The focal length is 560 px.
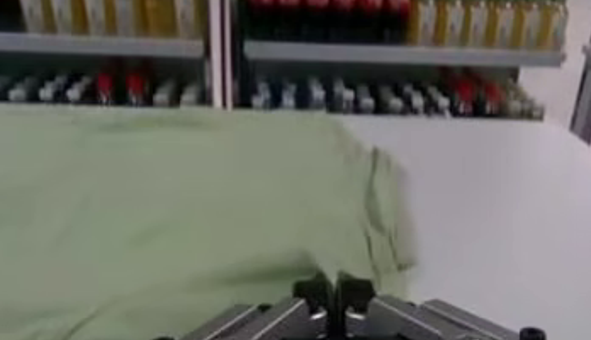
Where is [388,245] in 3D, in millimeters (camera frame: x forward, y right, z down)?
(425, 72, 58)

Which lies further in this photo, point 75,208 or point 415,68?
point 415,68

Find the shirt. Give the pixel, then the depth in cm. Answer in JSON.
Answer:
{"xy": [87, 242], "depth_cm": 41.9}

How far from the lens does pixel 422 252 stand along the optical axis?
0.422 meters

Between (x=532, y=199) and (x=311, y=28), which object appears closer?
(x=532, y=199)

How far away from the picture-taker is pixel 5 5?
147.2 cm

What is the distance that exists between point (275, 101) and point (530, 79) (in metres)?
0.870

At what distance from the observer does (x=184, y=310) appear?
343 mm

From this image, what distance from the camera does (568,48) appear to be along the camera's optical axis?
1561 millimetres

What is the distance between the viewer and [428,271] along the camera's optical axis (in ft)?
1.309

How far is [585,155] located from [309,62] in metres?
1.187

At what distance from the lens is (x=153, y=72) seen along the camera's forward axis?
5.459ft

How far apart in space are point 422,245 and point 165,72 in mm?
1395

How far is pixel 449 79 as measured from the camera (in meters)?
1.692

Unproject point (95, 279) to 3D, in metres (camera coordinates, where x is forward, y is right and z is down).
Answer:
(0.375, -0.128, 0.072)

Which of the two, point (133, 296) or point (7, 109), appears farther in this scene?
point (7, 109)

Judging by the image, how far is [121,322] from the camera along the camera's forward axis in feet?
1.071

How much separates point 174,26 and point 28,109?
33.67 inches
